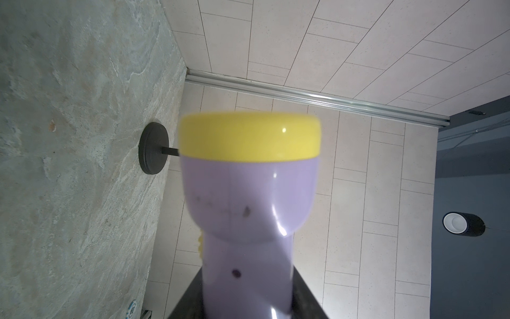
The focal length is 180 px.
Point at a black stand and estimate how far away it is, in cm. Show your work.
Position in the image: (154, 150)
Opposite edges: (143, 130), (163, 166)
Span in pixels = sqrt((163 - 143)**2 + (166 - 130)**2) = 41 px
Real span ~ 9.8 cm
Distance from the camera = focal length * real span / span in pixels = 180 * 9.8 / 41 = 43.0 cm
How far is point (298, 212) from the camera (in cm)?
6.5
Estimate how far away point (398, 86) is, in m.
0.538
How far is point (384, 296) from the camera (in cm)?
60.2
